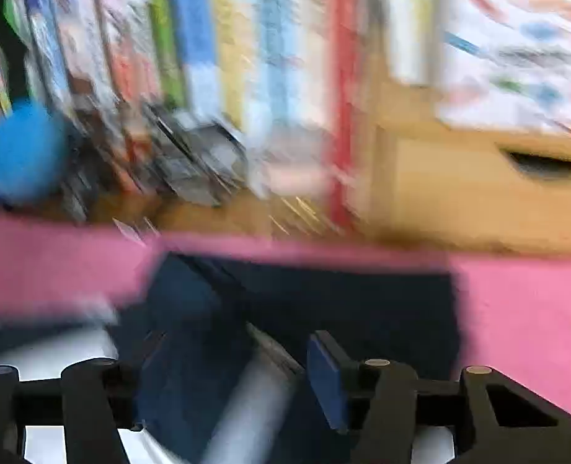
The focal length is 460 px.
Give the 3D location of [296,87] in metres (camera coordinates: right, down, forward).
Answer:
(0.008, -0.100, 0.313)

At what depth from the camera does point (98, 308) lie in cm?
23.4

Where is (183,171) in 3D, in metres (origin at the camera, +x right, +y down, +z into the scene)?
(-0.076, -0.045, 0.340)

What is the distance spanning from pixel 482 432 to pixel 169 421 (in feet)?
0.498

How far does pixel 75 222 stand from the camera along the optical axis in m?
0.336

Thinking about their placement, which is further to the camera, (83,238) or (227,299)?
(83,238)

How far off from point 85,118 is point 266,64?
0.141 meters

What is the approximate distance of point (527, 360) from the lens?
0.731 ft

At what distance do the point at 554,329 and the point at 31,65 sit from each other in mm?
404

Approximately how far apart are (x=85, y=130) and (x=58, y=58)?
2.47 inches

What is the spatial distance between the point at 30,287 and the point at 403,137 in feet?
0.846

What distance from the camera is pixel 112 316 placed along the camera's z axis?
0.738 ft

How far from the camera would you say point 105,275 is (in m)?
0.283

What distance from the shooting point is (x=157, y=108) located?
1.084 feet

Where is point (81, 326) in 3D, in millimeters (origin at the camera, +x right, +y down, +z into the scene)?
(-104, 49, 221)

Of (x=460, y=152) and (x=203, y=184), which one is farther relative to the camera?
(x=203, y=184)

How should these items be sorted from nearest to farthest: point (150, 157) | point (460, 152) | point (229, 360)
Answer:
point (229, 360), point (460, 152), point (150, 157)

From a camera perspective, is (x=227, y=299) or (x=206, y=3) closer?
(x=227, y=299)

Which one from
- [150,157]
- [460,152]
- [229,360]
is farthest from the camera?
[150,157]

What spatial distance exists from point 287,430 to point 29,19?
32.7cm

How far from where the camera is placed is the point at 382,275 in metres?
0.248

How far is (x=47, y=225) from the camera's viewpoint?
33.2 centimetres

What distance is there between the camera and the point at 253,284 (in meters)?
0.238
